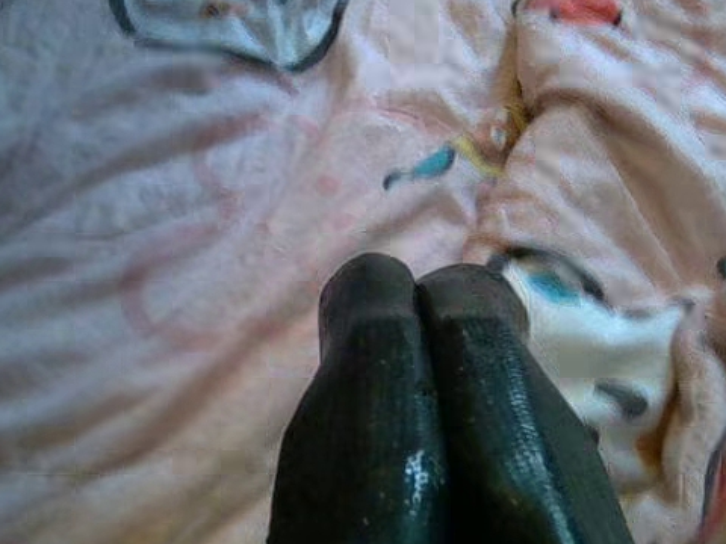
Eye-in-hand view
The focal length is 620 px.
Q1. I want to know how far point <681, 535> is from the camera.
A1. about 20.7 centimeters

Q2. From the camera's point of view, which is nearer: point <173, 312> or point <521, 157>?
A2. point <173, 312>

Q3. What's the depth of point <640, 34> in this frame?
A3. about 40.7 centimeters

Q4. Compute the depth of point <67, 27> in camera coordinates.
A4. about 37.8 centimeters

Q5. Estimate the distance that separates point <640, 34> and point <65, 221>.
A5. about 37.9 centimeters

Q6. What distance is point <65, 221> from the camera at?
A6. about 31.3 centimeters

